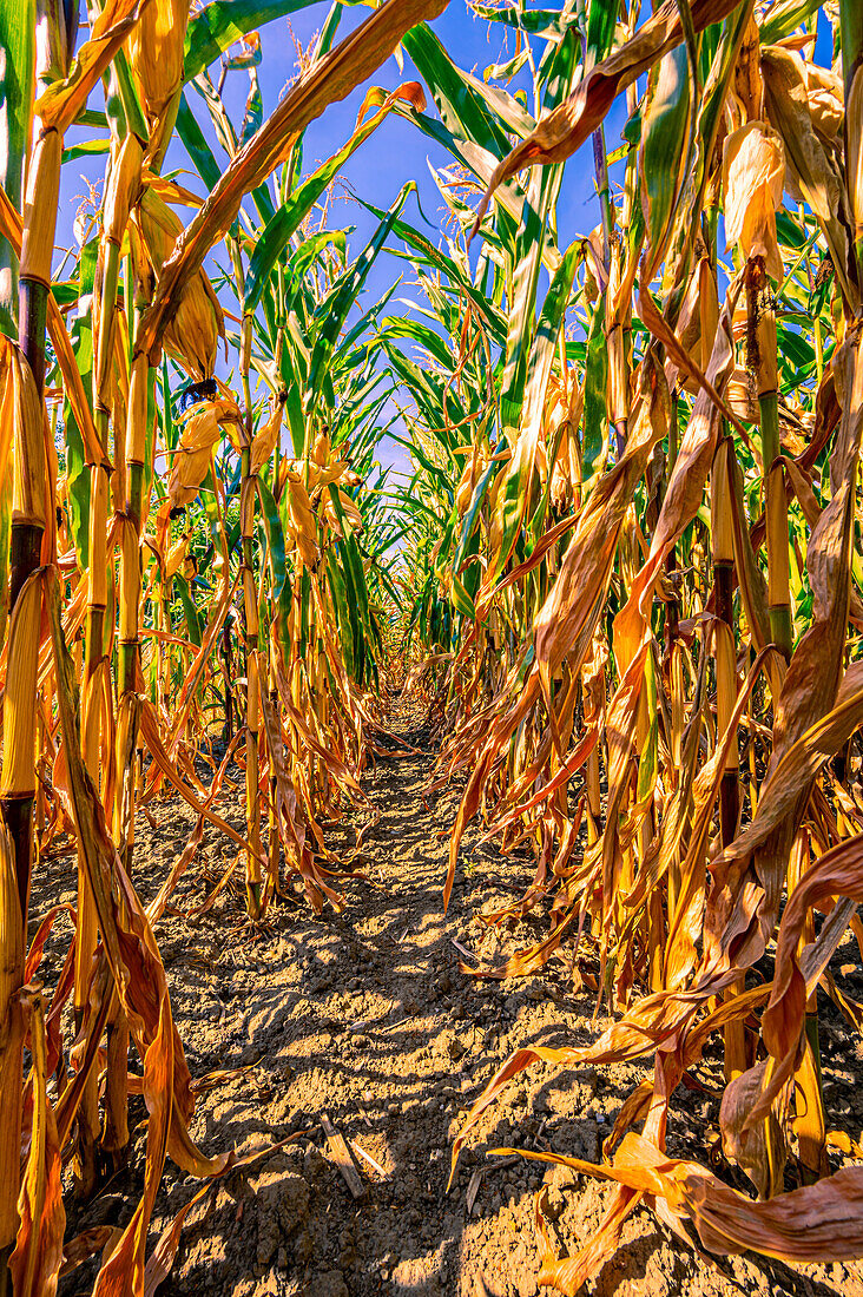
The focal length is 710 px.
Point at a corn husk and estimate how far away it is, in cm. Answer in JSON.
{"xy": [193, 300], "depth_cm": 85.1}
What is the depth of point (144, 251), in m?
0.785
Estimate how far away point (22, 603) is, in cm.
54.0
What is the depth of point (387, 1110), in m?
0.884
